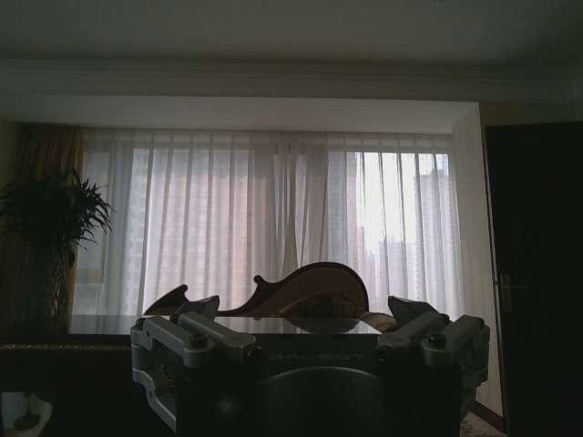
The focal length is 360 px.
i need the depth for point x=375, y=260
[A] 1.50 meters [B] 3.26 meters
B
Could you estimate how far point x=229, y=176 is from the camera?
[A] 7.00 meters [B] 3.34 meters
B
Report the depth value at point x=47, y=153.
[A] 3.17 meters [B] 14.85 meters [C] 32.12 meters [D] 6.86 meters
A
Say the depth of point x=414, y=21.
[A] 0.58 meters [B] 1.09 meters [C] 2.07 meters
C
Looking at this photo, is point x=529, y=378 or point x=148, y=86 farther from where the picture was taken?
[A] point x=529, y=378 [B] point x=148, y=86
B
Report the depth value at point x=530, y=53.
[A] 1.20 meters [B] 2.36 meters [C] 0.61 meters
B
